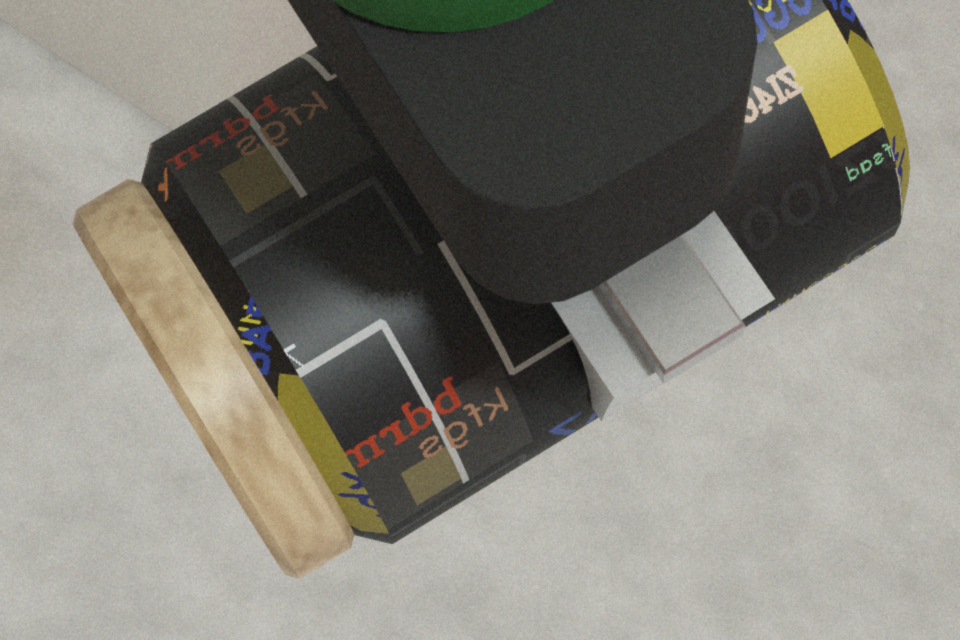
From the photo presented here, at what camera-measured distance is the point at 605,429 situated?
1873 millimetres

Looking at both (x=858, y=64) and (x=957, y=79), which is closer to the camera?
(x=858, y=64)

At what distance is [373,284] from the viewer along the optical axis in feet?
1.34

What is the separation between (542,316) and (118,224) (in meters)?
0.08

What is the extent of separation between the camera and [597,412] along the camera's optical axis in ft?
1.39

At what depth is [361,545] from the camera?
1751 millimetres

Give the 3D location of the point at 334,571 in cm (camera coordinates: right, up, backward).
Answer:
(-10.6, -18.3, -173.1)

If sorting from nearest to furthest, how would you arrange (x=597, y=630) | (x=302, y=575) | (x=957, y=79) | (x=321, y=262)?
(x=321, y=262) → (x=302, y=575) → (x=597, y=630) → (x=957, y=79)

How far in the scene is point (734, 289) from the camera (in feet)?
1.15

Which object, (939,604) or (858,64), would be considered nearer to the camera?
(858,64)

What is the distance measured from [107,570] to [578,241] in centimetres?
140.8

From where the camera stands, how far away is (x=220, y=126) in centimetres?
42.7

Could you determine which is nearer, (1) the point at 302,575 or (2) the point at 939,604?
(1) the point at 302,575

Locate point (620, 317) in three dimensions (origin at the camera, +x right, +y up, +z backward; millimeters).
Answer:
(20, 0, -347)

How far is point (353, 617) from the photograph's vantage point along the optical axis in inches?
67.30

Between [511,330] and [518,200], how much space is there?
0.11 m

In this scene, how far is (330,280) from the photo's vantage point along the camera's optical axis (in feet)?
1.33

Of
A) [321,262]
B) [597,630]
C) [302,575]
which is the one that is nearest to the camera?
[321,262]

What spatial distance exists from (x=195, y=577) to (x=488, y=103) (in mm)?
1424

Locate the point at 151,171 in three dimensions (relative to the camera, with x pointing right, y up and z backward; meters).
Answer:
(-0.060, 0.027, -0.432)

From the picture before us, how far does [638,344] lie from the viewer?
34.6cm
